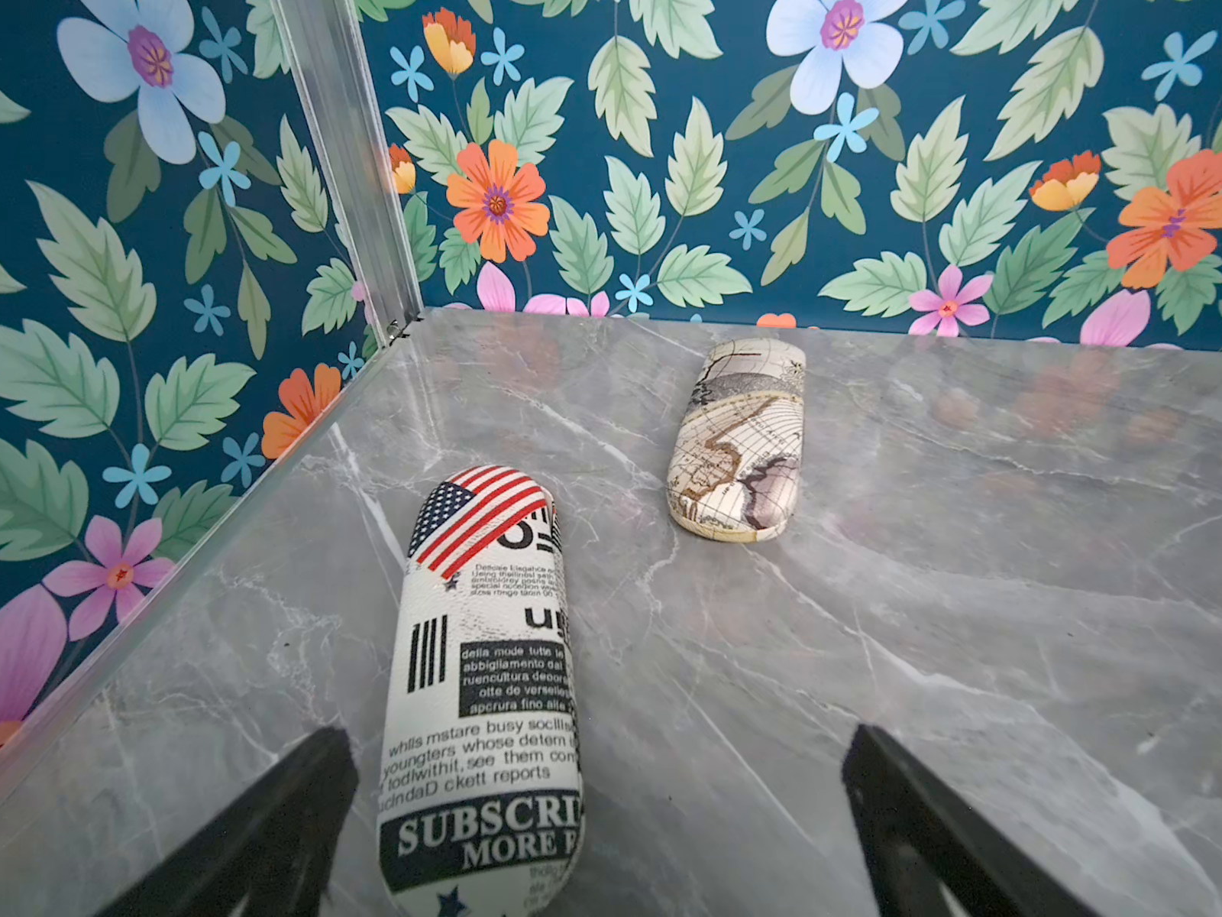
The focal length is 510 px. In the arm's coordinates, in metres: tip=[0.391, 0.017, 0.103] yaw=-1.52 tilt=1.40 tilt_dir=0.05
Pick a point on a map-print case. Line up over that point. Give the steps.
Map-print case: at (740, 437)
Where the gripper would land: (612, 913)
Gap right in the picture ≈ 0.063 m
Gap up in the picture ≈ 0.153 m
Picture right, in the arm's axes = (cos(yaw), sin(yaw)) = (cos(-1.52), sin(-1.52)) = (0.051, -0.999)
Picture up, in the arm's axes = (-sin(yaw), cos(yaw)) = (0.999, 0.051)
Move = gap right × picture right + gap up × picture up = 0.063 × (0.051, -0.999) + 0.153 × (0.999, 0.051) = (0.156, -0.055) m
Target = tip + move = (0.391, 0.017) + (0.156, -0.055) = (0.547, -0.038) m
Distance to move = √(0.156² + (-0.055)²) = 0.165 m
Lined up before moving (within 0.02 m)? 0.165 ≥ 0.02, so no
